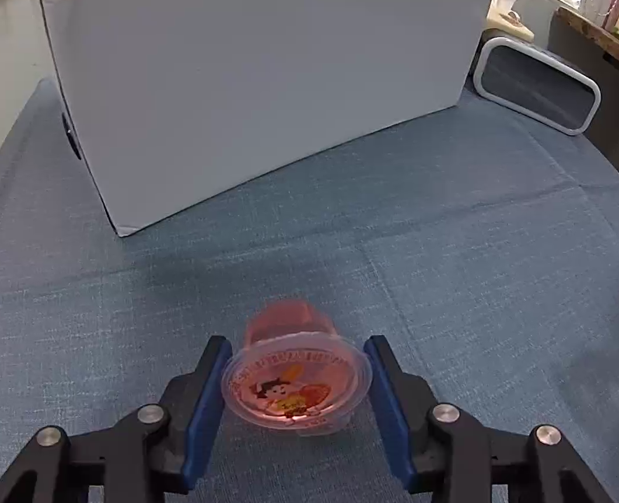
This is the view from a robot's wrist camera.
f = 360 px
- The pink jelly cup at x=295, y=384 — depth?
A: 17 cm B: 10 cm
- B
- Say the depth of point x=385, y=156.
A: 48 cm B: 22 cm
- B
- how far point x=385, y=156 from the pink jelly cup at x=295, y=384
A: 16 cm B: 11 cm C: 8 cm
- A
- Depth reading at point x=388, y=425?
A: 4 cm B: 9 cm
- B
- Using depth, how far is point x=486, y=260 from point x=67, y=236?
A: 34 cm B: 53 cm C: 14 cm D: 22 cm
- D
